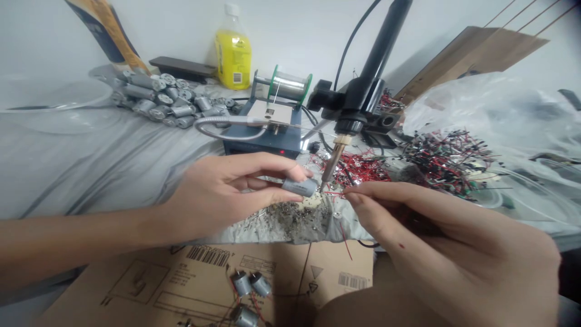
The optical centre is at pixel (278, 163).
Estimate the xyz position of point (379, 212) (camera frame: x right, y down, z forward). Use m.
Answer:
(0.073, 0.047, 0.103)

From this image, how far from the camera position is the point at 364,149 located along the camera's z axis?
1.168 feet

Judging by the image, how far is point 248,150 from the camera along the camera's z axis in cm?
21.6

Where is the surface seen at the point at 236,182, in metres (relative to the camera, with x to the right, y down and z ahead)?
(-0.045, 0.028, 0.152)

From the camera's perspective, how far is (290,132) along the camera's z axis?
0.233m

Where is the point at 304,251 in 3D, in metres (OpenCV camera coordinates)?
(0.056, 0.245, 0.301)

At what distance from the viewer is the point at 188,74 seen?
413 millimetres

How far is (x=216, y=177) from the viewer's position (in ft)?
0.336

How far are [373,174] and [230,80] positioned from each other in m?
0.484

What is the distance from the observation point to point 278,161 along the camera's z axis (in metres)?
0.111

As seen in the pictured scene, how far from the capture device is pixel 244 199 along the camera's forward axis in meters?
0.117

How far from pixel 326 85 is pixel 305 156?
0.193 metres

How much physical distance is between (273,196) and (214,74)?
20.19 inches

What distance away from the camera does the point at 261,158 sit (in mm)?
106

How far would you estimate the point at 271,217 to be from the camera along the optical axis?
199 mm
